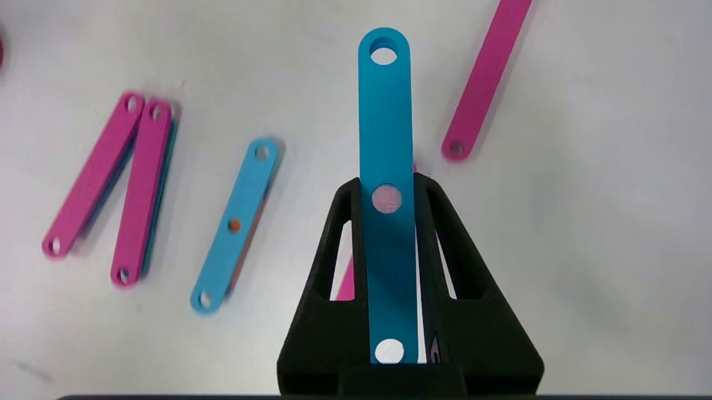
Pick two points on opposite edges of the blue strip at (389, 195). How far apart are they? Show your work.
True size ≈ 1.8 cm
Edges: (361, 196), (413, 195)
Size in the image = √((413 - 361)² + (196 - 195)²) = 52 px
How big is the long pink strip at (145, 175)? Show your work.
True size ≈ 12.7 cm
Edges: (123, 285), (160, 101)
Size in the image = √((160 - 123)² + (285 - 101)²) = 188 px
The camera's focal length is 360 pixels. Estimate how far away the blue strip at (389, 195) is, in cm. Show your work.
Depth = focal length × true size / size in the image = 360 × 1.8 / 52 = 12.5 cm
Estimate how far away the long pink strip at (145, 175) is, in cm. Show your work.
Depth = focal length × true size / size in the image = 360 × 12.7 / 188 = 24.3 cm
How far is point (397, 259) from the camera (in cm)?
12.5
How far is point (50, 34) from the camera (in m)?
0.27
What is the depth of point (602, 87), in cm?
21.7
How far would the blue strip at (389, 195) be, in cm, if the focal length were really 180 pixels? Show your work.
Depth = focal length × true size / size in the image = 180 × 1.8 / 52 = 6.2 cm
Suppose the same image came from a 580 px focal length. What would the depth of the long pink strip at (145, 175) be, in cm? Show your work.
Depth = focal length × true size / size in the image = 580 × 12.7 / 188 = 39.2 cm
